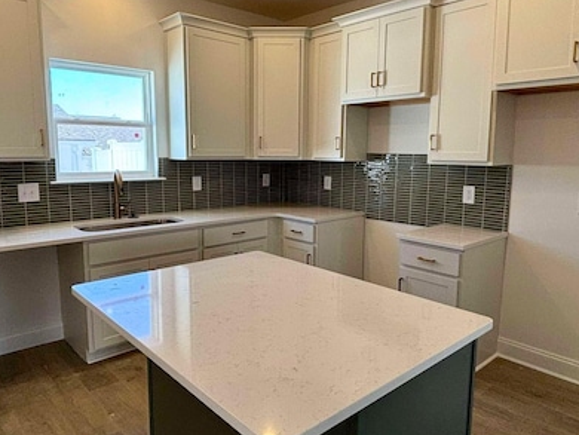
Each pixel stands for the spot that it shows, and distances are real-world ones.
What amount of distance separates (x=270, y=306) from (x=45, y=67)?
2.47m

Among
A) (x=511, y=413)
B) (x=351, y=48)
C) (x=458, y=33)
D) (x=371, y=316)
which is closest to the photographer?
(x=371, y=316)

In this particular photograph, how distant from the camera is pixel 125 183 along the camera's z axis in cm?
365

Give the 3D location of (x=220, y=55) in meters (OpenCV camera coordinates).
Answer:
(-0.55, -1.28, 3.79)

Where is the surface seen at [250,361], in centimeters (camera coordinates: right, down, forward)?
(-10, 37, 118)

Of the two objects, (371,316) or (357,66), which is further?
(357,66)

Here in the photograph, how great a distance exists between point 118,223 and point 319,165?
1953mm

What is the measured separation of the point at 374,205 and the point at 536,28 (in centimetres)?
175

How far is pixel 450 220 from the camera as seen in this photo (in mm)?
3519

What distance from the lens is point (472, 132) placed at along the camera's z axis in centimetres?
305

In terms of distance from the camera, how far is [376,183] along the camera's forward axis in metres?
3.99

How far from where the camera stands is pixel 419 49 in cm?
321

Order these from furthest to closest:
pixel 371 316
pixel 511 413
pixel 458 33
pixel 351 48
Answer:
pixel 351 48 → pixel 458 33 → pixel 511 413 → pixel 371 316

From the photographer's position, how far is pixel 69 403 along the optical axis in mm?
2558

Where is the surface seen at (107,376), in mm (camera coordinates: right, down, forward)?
(-1153, 1007, 2893)

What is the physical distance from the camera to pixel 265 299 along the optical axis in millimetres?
1702

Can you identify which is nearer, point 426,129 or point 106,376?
point 106,376

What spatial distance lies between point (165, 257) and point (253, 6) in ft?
7.82

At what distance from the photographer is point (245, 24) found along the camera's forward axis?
14.3ft

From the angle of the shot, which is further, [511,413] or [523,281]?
[523,281]

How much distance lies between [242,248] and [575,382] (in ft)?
7.96

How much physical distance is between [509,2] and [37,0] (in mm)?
2768

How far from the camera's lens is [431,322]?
147cm
